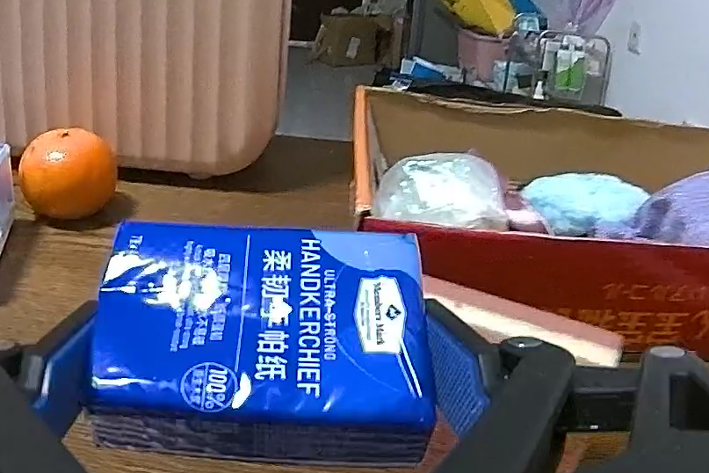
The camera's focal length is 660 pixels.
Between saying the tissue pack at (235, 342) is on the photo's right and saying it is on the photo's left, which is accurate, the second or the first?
The second
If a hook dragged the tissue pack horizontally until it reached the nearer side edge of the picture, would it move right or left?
Left
